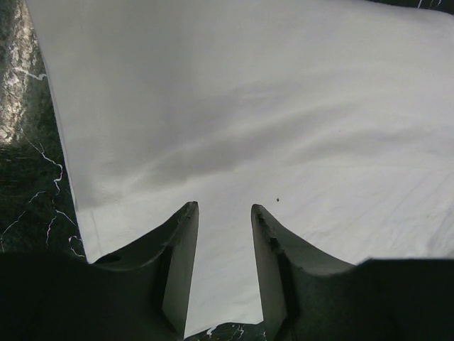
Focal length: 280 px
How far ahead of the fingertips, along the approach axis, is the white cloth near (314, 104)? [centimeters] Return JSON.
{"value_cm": 6.6}

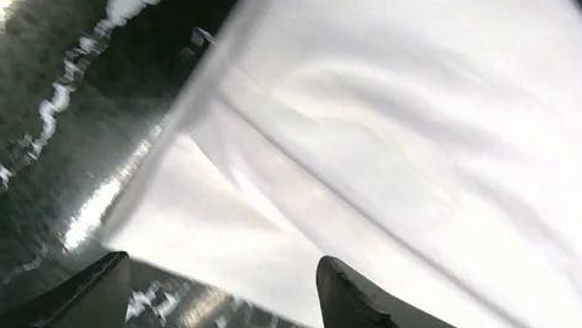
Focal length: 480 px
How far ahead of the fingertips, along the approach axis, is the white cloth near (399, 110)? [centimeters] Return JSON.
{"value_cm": 10.7}

